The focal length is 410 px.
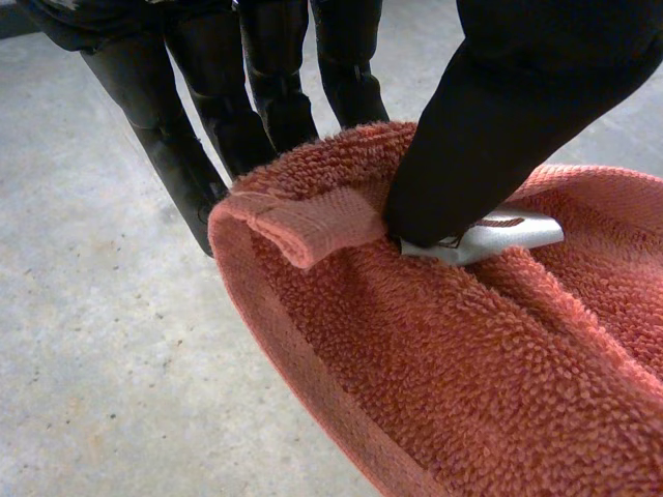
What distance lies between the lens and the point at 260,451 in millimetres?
618

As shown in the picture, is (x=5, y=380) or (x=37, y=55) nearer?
(x=5, y=380)

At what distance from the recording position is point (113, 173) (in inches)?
36.77

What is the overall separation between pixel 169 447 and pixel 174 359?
137mm

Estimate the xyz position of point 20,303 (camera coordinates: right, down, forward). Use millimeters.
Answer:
(-570, 95, 735)

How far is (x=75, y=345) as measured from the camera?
69.0 centimetres

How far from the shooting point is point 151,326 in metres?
0.710

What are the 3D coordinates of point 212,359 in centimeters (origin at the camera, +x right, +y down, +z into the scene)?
(-20.2, 18.3, 68.7)

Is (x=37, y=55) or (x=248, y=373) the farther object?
(x=37, y=55)

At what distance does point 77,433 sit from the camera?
613 millimetres

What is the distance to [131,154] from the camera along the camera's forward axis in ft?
3.184

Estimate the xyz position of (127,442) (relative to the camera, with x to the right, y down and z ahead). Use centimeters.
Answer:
(-30.9, 28.8, 60.8)

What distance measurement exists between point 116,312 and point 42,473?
25.8 centimetres

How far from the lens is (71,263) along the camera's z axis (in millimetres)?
786

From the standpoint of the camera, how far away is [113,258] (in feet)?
2.599

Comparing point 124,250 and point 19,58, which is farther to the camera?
point 19,58

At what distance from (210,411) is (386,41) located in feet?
3.905

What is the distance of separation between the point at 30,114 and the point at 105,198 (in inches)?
16.62

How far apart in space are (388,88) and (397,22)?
14.71 inches

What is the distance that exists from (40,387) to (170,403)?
212mm

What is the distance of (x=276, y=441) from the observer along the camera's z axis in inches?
24.70
